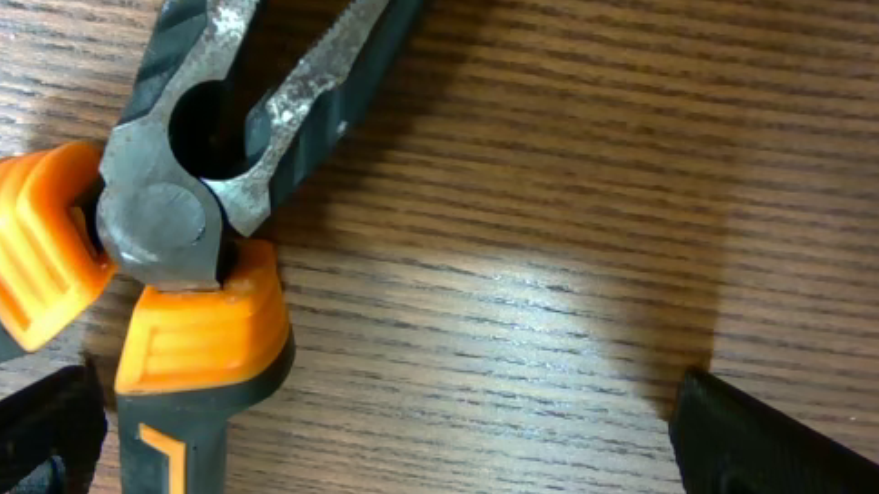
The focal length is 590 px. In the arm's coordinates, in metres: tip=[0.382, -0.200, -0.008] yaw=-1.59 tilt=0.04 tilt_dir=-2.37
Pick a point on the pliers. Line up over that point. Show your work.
Pliers: pixel (44, 220)
Where the gripper would land: (387, 386)
Error right in the picture: about -0.039 m
Error up in the picture: about 0.041 m
Picture right, in the arm's axes = (cos(yaw), sin(yaw)) = (cos(-1.59), sin(-1.59)) = (-0.019, -1.000)
Picture up, in the arm's axes = (-sin(yaw), cos(yaw)) = (1.000, -0.019)
Move = error right * picture right + error up * picture up = -0.039 * (-0.019, -1.000) + 0.041 * (1.000, -0.019) = (0.042, 0.038) m
New position = tip + move = (0.382, -0.200) + (0.042, 0.038) = (0.424, -0.162) m
Distance to move = sqrt(0.042^2 + 0.038^2) = 0.057 m
Already lined up (within 0.02 m)? 0.057 >= 0.02, so no
